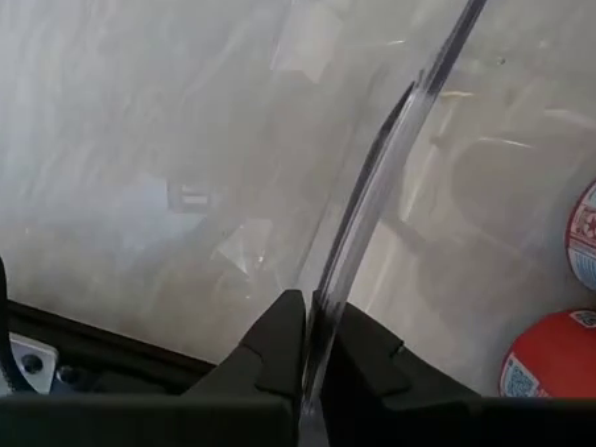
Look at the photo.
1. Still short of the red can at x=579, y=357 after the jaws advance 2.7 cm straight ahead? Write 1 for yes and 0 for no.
1
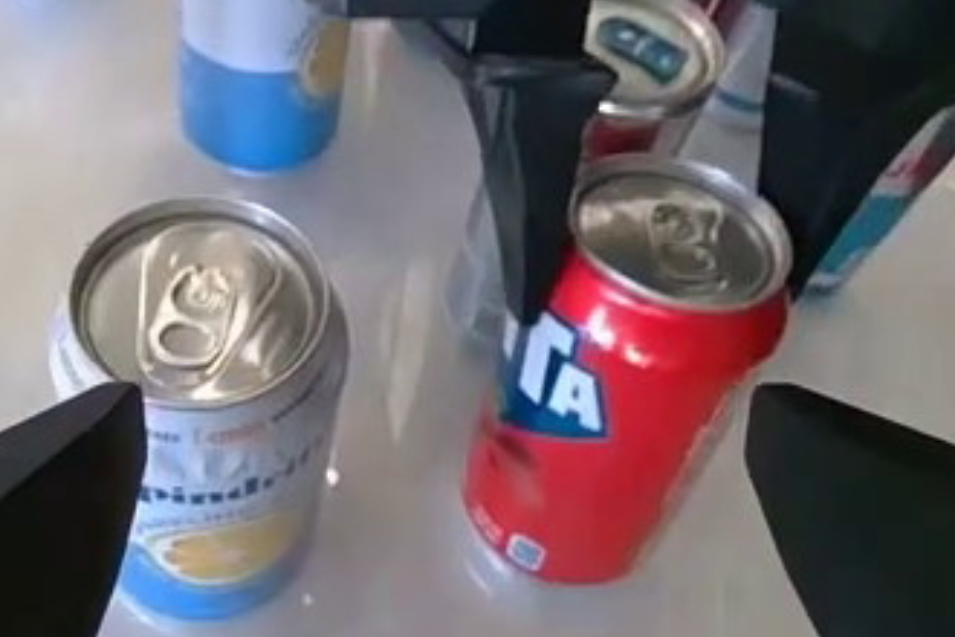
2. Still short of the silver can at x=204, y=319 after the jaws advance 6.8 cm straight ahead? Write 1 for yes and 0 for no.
1
